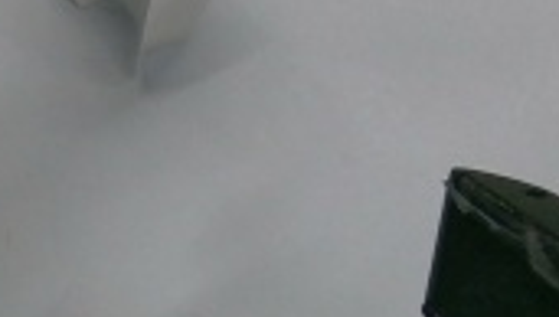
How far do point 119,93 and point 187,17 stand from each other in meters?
0.025

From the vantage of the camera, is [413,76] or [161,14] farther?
[413,76]

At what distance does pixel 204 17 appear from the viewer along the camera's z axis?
0.628 feet

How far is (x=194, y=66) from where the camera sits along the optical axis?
0.590 ft

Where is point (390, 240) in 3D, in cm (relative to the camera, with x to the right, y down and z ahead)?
(2.4, 1.9, 16.6)

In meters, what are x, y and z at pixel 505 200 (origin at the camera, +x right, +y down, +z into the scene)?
(0.027, 0.006, 0.097)

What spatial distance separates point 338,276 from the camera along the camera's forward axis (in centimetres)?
15.5

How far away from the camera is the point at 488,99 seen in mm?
206

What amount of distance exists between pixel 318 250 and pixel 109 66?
0.218 ft

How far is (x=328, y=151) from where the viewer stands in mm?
176

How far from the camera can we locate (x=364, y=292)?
15.5cm

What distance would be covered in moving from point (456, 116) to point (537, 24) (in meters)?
0.054

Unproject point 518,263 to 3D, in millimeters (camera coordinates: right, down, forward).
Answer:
(28, 13, 91)

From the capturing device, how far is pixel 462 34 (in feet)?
0.721

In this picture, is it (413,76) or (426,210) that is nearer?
(426,210)

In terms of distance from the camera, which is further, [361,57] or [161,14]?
[361,57]

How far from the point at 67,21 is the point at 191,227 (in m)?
0.066

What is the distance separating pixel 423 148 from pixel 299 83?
1.35 inches

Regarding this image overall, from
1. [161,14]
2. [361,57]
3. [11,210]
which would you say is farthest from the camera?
[361,57]

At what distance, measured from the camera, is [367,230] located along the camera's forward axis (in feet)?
0.544

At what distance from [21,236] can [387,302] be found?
78 millimetres

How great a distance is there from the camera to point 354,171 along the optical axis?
0.175 m

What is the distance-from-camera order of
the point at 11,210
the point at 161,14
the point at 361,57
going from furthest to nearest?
the point at 361,57, the point at 161,14, the point at 11,210
